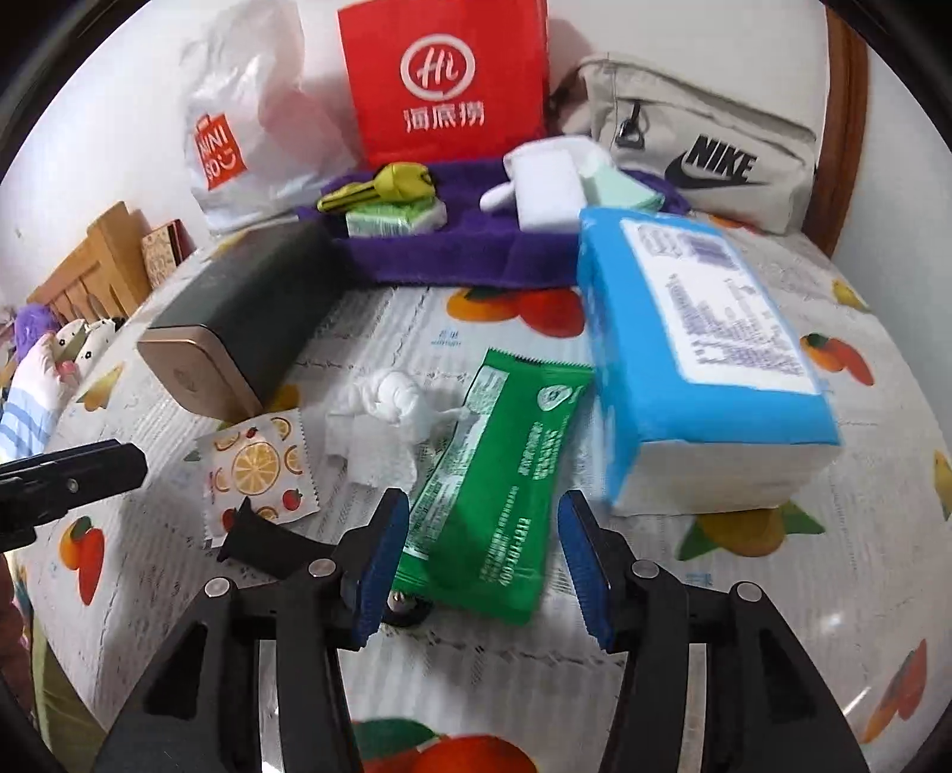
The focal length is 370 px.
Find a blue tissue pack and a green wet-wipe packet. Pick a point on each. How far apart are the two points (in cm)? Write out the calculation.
Blue tissue pack: at (719, 420), depth: about 8.9 cm
Green wet-wipe packet: at (477, 540), depth: about 12.3 cm
Difference across the image: about 8.2 cm
Depth difference = 12.3 - 8.9 = 3.4 cm
Straight-line distance = sqrt(difference across the image^2 + depth difference^2) = sqrt(8.2^2 + 3.4^2) = 8.9 cm
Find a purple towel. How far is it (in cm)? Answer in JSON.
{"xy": [477, 251], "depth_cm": 20.9}
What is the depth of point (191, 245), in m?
0.58
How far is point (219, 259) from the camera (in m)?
0.18
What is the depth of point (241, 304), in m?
0.15
